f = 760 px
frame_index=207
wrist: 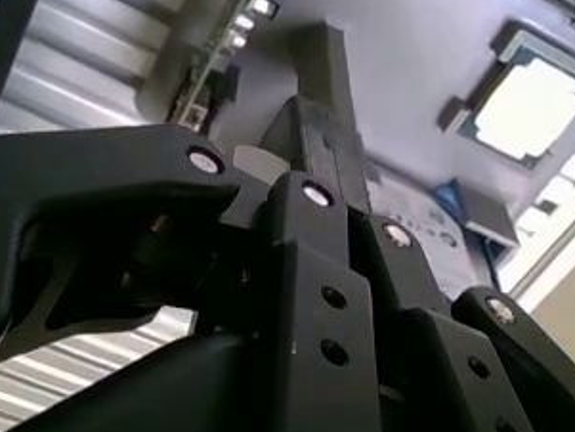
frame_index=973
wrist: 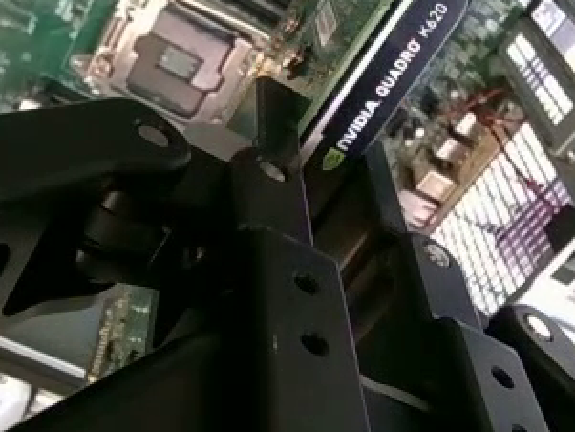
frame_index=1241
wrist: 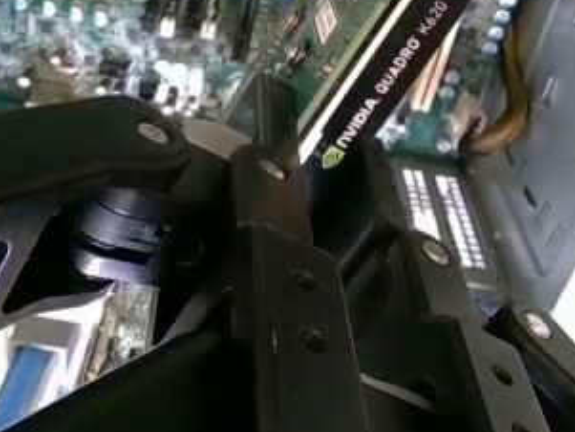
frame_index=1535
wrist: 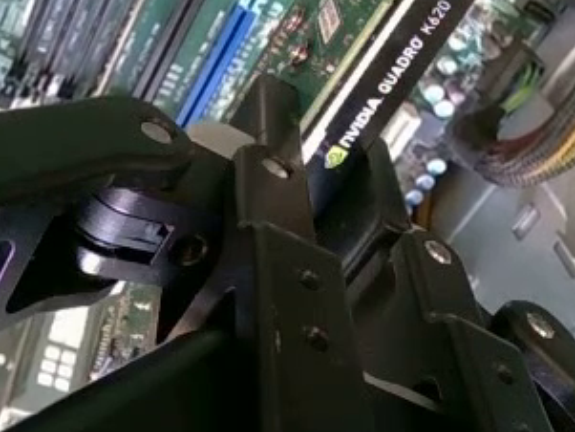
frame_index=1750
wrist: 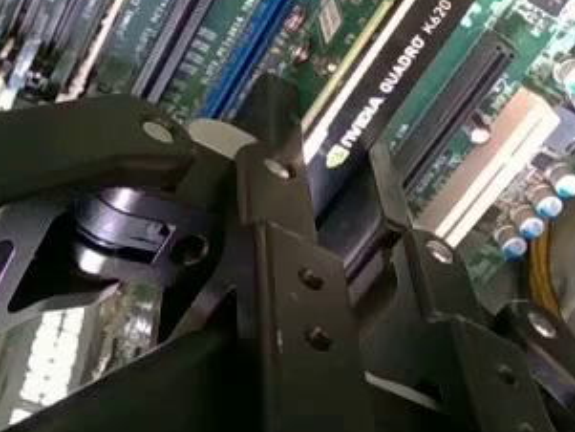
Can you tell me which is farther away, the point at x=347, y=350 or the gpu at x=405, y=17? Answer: The gpu at x=405, y=17.
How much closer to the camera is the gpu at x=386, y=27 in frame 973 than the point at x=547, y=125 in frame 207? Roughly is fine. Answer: 0.25 m.
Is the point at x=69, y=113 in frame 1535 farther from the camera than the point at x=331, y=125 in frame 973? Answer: Nope.
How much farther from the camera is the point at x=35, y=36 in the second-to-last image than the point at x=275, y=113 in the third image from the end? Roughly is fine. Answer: 0.15 m.
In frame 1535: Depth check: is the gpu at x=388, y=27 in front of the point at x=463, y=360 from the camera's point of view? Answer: Nope.
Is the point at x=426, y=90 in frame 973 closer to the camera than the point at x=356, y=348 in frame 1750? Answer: Nope.
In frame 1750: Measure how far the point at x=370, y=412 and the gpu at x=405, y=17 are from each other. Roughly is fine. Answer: 0.07 m.
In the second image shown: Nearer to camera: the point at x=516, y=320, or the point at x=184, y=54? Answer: The point at x=516, y=320.
